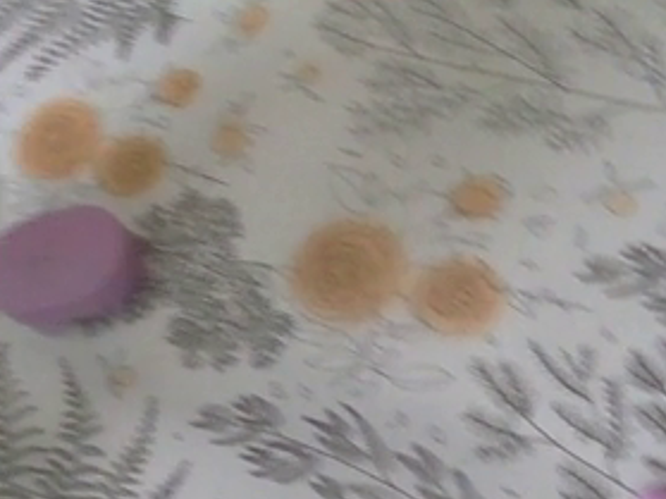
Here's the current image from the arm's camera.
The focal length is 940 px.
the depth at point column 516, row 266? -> Approximately 325 millimeters.
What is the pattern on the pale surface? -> It has grey leafy sprigs and round orange flower-like shapes.
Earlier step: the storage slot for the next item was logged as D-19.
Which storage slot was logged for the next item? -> The storage slot logged was D-19.
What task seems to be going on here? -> The camera may be moving in to pick up the rounded purple object, though no gripper or contact is visible.
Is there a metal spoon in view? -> No, there isn't one.
